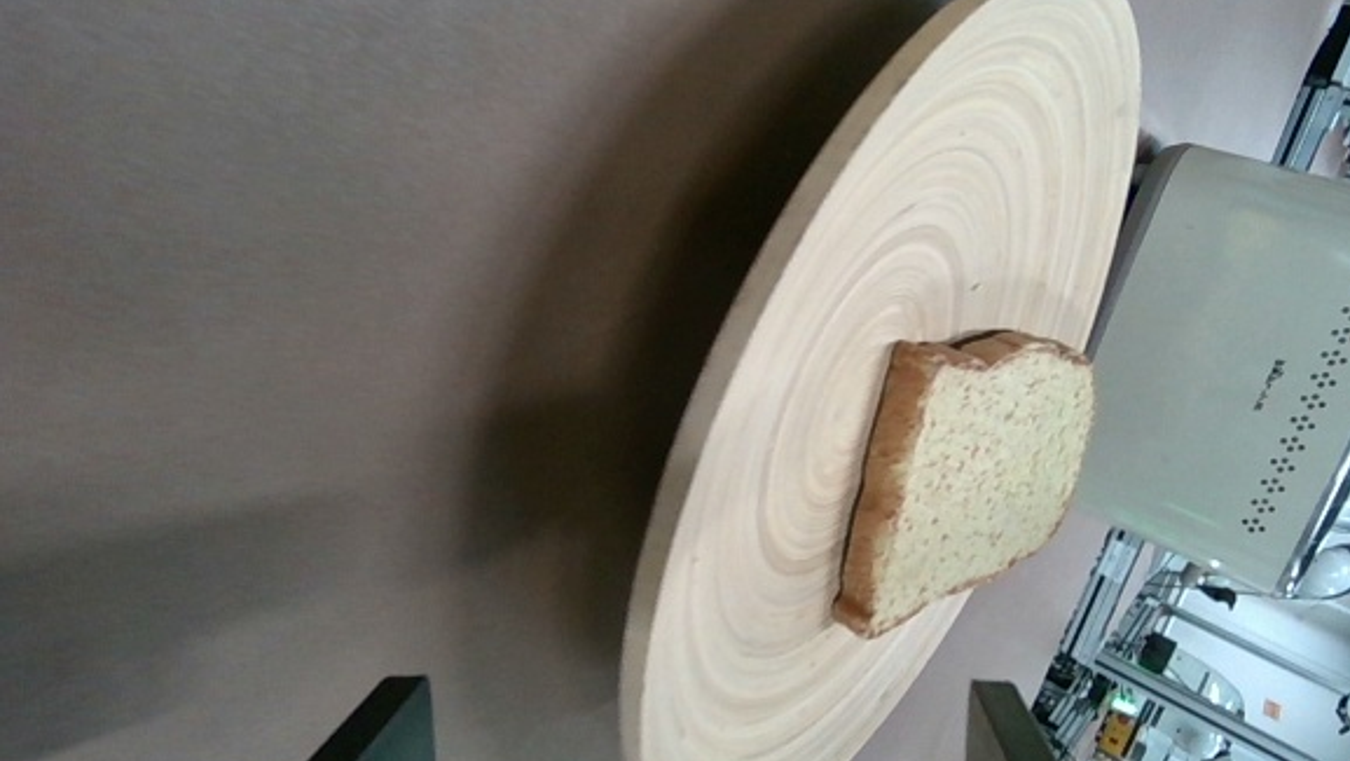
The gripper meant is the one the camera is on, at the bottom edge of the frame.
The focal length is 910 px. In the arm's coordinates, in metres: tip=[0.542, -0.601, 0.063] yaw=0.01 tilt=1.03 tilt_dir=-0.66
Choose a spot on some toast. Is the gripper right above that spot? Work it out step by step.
Toast: at (972, 471)
Where the gripper would land: (452, 560)
Gap right in the image ≈ 0.193 m
Gap up in the image ≈ -0.094 m (measured parallel to the ground, though from here the point appears above the landing spot)
Image right, in the arm's axes = (cos(yaw), sin(yaw)) = (cos(0.01), sin(0.01)) = (1.000, 0.010)
Image up, in the arm's axes = (-sin(yaw), cos(yaw)) = (-0.010, 1.000)
Move = gap right × image right + gap up × image up = 0.193 × (1.000, 0.010) + (-0.094) × (-0.010, 1.000) = (0.194, -0.092) m
Goal = tip + move = (0.542, -0.601) + (0.194, -0.092) = (0.736, -0.693) m
Distance to move = √(0.194² + (-0.092)²) = 0.215 m
Lined up (within 0.02 m)? 0.215 ≥ 0.02, so no
